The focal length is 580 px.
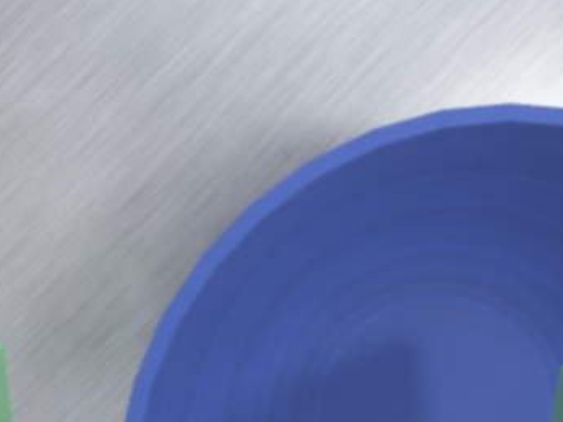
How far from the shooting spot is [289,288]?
0.403 ft

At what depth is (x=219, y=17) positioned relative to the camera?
0.450 ft

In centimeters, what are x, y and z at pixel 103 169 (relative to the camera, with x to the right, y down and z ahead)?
(-4.1, -0.9, 13.5)

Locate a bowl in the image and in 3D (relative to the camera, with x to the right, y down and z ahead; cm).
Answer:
[429,382], at (3.6, 4.1, 13.7)

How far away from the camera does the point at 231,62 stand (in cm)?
13.7

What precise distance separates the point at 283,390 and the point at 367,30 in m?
0.087

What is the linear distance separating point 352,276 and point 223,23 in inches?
2.58

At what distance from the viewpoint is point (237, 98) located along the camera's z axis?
13.7 cm

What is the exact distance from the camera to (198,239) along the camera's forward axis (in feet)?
0.449

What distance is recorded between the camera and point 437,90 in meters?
0.141

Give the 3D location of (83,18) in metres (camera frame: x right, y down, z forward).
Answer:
(-0.045, -0.043, 0.135)

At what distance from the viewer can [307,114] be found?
0.139m

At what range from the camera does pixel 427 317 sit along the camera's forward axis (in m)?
0.136
